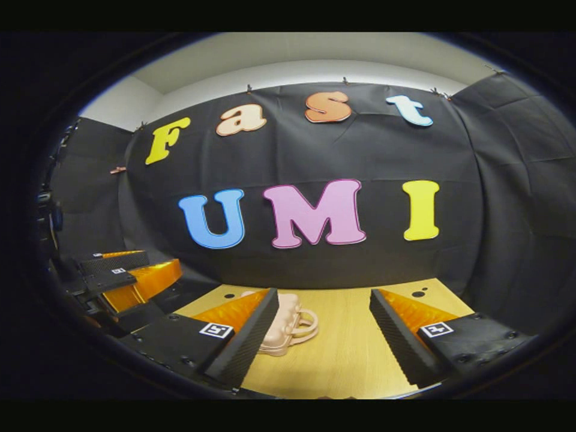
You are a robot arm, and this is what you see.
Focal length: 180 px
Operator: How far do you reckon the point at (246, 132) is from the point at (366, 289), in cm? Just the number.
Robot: 94.2
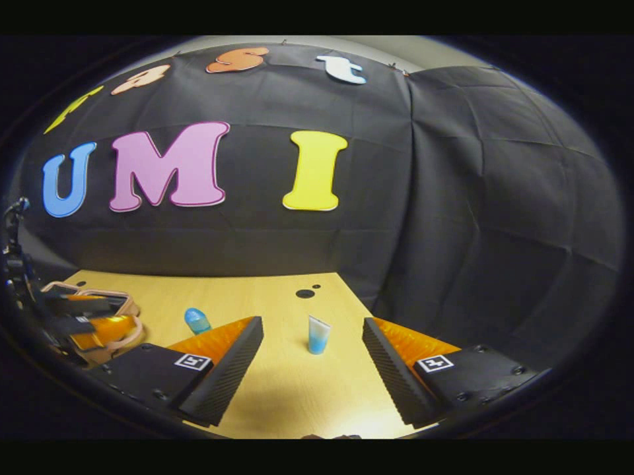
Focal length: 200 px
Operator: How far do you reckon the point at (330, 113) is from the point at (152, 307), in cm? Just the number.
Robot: 79.1
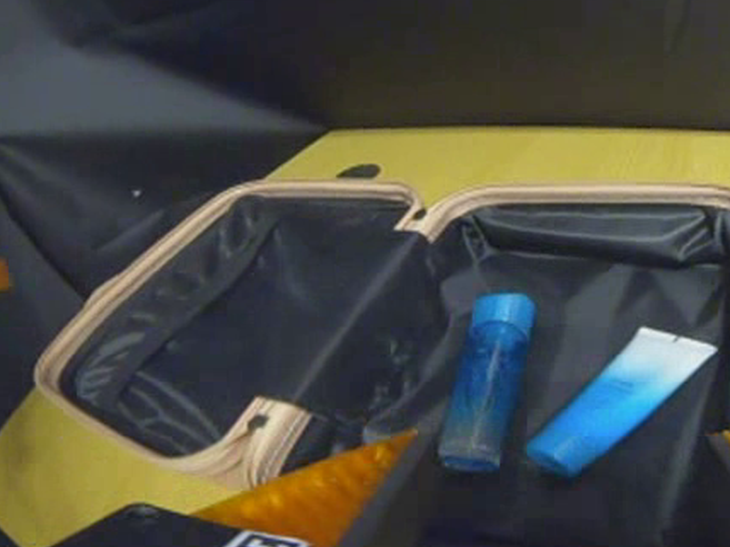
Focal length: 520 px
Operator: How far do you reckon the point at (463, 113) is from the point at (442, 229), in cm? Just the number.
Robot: 27.8
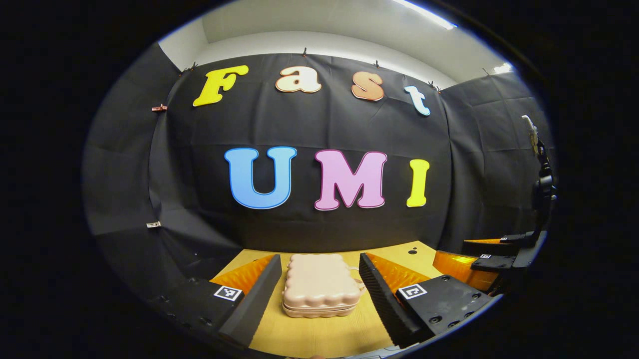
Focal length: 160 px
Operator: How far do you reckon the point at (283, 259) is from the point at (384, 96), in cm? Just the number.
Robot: 118.7
